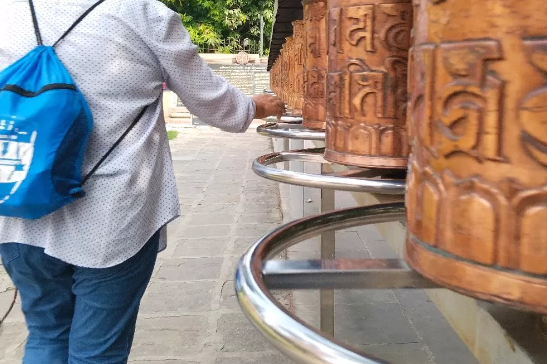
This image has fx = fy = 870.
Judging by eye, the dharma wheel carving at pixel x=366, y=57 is 2.45 m from the camera.
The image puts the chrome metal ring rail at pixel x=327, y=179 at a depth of 2.21 m.
